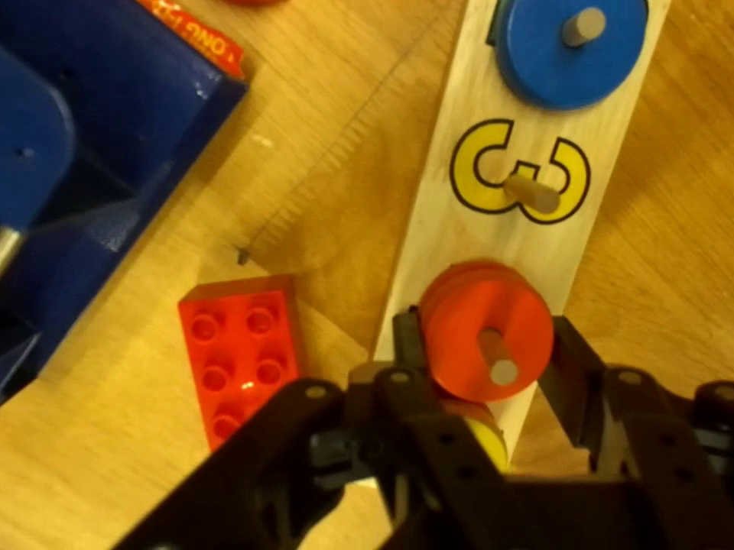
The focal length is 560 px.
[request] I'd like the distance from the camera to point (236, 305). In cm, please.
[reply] 16.3 cm
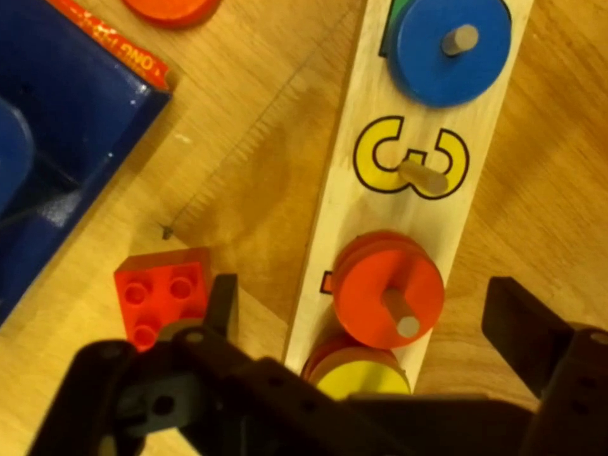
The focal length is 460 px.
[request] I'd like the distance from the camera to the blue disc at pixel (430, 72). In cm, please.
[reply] 14.8 cm
